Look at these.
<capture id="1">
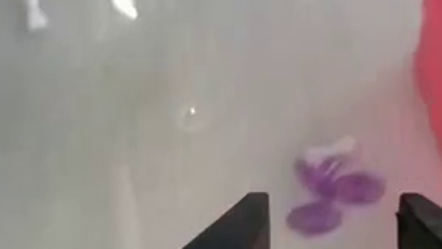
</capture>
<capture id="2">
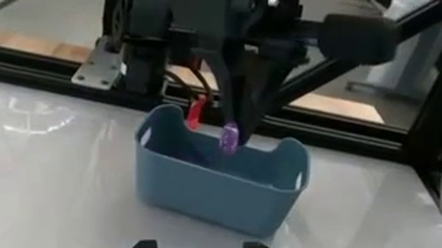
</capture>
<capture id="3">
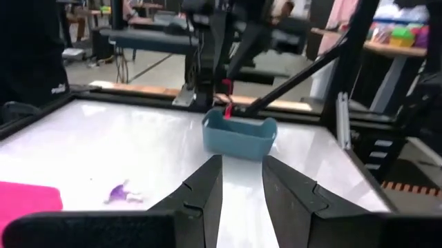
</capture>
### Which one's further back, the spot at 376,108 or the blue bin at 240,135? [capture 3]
I'd go with the spot at 376,108.

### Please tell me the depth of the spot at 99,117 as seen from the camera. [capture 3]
It's 21.4 inches away.

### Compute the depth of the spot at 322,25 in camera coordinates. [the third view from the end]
About 10.7 inches.

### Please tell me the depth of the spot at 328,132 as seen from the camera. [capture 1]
I'd estimate 9.9 inches.

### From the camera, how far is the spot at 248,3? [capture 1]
I'd say 11.1 inches.

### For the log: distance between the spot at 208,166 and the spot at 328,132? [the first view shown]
The distance is about 2.3 inches.

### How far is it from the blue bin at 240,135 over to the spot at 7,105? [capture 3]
That's roughly 20.5 inches.

